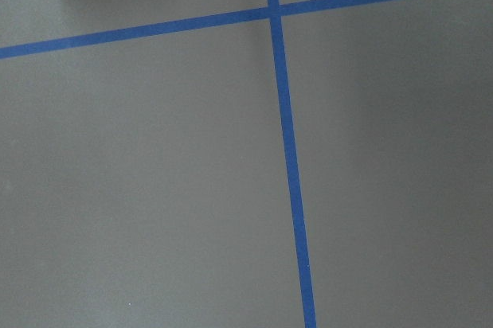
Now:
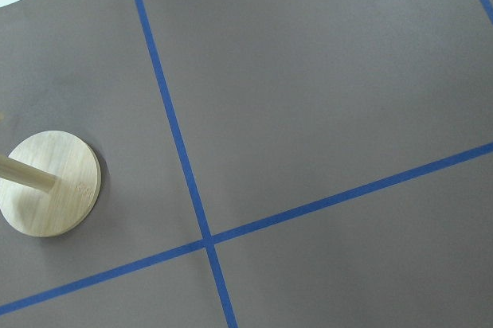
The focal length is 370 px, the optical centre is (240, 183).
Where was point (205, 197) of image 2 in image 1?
out of view
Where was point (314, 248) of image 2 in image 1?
[407, 42]
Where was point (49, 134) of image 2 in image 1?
out of view
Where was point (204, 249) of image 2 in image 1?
[267, 20]
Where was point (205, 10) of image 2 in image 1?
out of view
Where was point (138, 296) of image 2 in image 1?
[176, 64]
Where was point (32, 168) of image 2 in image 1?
out of view
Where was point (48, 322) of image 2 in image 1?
[60, 77]
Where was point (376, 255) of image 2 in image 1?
[483, 64]
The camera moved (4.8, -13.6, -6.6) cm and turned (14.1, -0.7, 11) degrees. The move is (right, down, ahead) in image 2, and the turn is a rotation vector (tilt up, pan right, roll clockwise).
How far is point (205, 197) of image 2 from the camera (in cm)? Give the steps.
Match in image 1: out of view, so can't triangulate
Depth ~ 42.7 cm
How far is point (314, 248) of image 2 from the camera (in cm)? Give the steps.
Match in image 1: (407, 42)
Lens distortion: small
Without the rotation = (407, 42) rotated by (-14.1, 0.7, -11) degrees = (381, 111)
Disparity in y = 111 - 248 = -137 px
Pixels from centre = 111 - 183 = -72 px
Depth = (focal length * move down - pixels from centre * move ahead) / disparity = (370 * (-13.6) - (-72) * (-6.6)) / (-137) = (-5032 - 475.2) / (-137) = -5507.2 / (-137) = 40.2 cm
